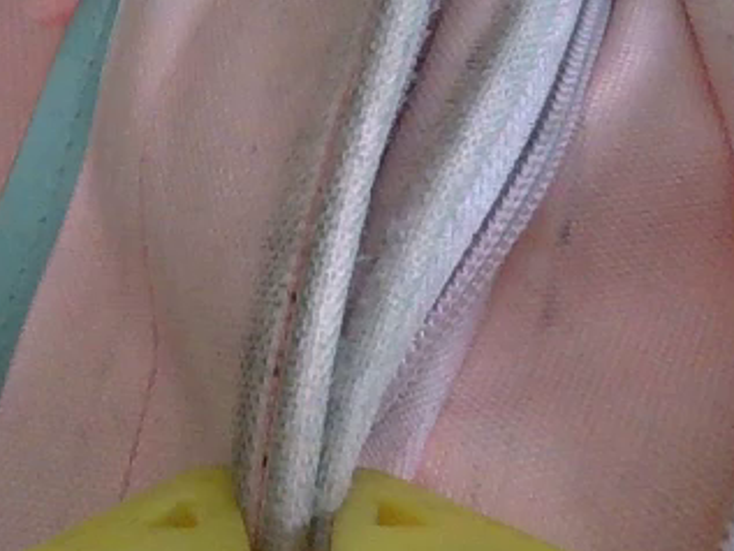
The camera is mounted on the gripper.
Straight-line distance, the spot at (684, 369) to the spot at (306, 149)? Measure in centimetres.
5 centimetres
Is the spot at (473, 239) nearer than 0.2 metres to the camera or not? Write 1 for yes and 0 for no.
1
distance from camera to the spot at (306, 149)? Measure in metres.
0.09 metres
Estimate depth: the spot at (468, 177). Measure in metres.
0.09 metres
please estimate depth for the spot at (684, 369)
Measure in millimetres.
107 millimetres
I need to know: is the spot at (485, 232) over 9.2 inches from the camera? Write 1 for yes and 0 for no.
0
